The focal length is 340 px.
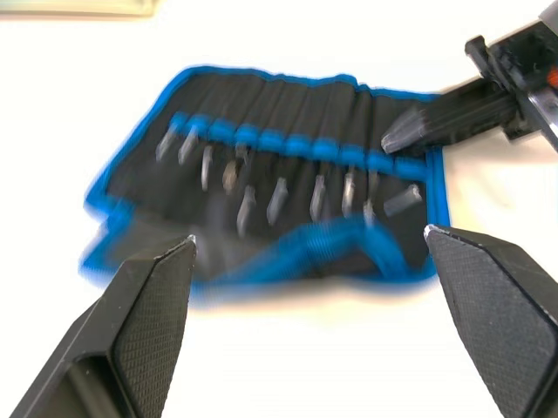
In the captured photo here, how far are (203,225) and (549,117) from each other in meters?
0.196

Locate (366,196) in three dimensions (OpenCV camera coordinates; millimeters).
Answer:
(54, -7, 212)

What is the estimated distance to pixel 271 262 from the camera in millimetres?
180

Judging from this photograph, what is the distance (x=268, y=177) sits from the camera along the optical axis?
0.222 metres

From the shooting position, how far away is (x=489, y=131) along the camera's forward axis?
0.698ft

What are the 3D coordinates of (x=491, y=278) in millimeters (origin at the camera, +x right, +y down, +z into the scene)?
(46, 15, 73)

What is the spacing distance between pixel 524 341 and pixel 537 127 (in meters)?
0.173

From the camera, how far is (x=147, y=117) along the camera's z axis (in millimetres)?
250

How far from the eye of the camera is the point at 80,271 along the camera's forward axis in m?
0.186

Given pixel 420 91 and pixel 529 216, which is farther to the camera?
pixel 420 91

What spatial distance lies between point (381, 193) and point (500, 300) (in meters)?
0.147

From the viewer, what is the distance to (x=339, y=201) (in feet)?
0.689

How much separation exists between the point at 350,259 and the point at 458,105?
0.394 feet

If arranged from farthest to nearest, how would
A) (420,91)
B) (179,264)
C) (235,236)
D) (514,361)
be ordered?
(420,91), (235,236), (179,264), (514,361)

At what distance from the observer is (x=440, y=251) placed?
9.6 cm

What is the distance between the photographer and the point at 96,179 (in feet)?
0.718

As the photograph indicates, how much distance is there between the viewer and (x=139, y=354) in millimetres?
64

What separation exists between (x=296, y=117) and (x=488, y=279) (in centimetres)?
19.8

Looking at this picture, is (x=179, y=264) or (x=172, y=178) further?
(x=172, y=178)

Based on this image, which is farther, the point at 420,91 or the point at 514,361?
the point at 420,91

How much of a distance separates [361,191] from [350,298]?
7.0 centimetres

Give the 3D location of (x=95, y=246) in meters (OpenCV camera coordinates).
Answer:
(-0.104, 0.022, 0.192)

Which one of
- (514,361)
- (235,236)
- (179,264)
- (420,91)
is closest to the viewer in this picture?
(514,361)
